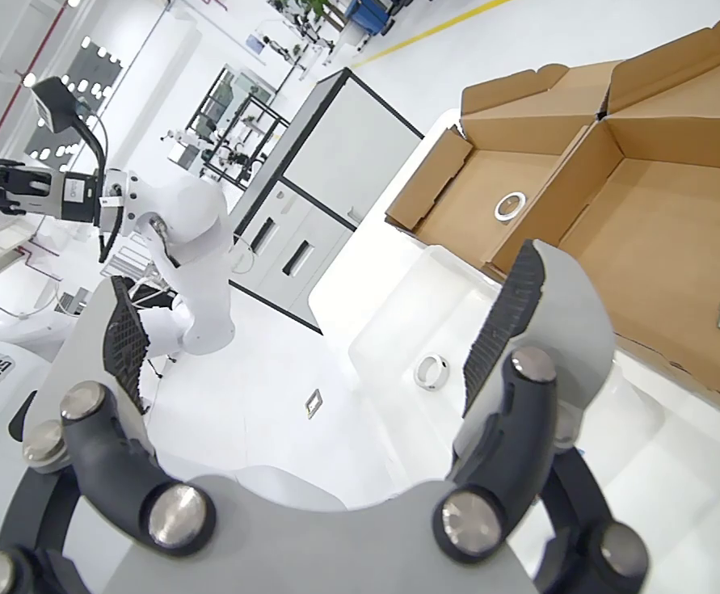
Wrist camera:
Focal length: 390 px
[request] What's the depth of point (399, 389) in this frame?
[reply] about 0.592 m
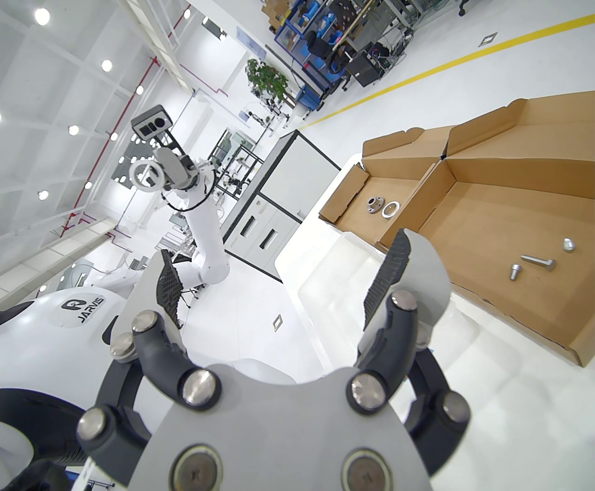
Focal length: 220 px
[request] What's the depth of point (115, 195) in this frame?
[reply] about 5.520 m
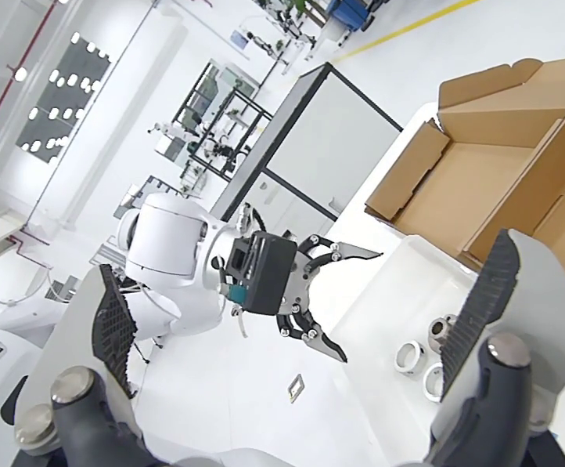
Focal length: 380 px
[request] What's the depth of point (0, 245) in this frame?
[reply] about 5.796 m
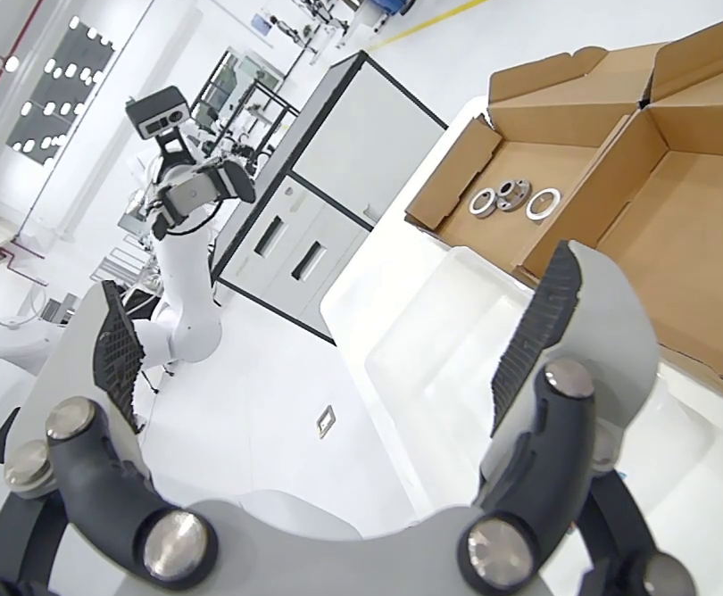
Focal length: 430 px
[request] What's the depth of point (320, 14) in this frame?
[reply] about 4.970 m
